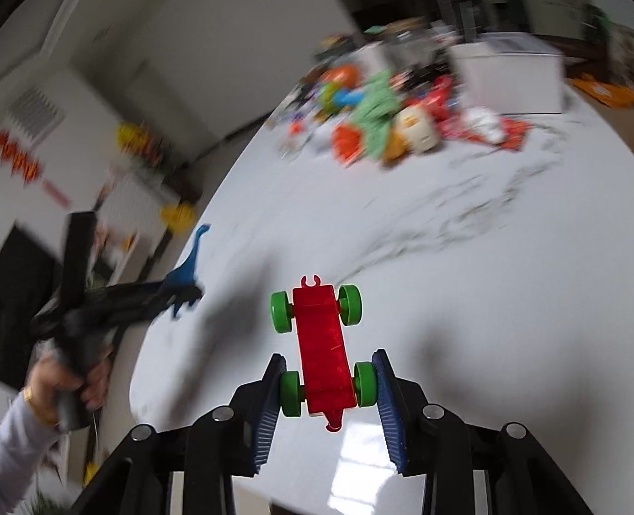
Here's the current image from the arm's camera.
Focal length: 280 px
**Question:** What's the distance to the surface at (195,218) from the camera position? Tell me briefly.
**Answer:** Estimated at 256.9 cm.

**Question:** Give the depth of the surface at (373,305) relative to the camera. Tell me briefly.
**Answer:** Roughly 24.6 cm from the viewpoint.

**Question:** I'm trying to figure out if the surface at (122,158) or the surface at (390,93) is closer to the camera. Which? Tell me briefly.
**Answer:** the surface at (390,93)

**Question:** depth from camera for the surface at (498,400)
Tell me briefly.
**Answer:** The surface at (498,400) sits about 14.7 cm away.

